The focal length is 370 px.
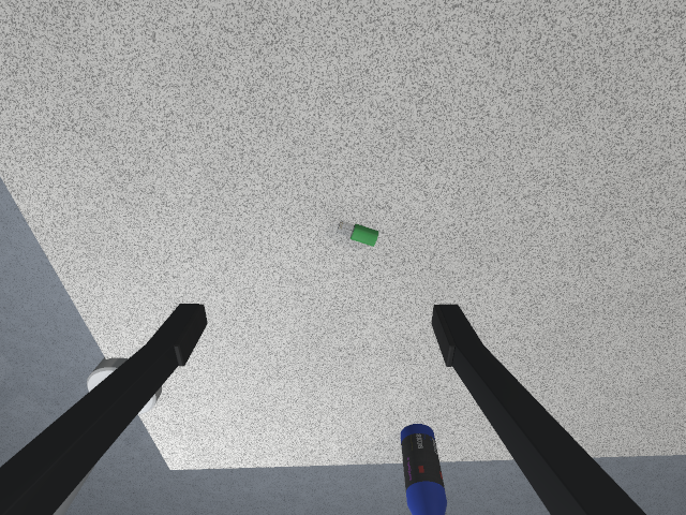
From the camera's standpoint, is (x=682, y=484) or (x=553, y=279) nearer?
(x=553, y=279)

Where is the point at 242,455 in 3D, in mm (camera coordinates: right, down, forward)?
(-156, 307, 572)

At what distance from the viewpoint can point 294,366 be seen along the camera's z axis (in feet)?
1.554

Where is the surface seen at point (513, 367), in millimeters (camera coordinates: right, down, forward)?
(213, 137, 458)

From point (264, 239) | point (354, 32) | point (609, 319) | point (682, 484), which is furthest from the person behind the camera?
point (682, 484)

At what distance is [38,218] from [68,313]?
1.354 meters

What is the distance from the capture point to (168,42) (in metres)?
0.301

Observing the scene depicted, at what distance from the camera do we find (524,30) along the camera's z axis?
28.7 centimetres

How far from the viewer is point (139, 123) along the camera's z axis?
1.096 feet

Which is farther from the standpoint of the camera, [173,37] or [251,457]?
[251,457]

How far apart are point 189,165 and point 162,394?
337mm

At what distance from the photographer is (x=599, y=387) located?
46.9 cm

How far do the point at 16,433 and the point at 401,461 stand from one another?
2254 mm

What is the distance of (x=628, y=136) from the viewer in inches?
12.65

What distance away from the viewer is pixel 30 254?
4.380ft

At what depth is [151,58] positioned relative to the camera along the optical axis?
0.308 metres

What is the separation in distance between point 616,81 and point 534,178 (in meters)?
0.094
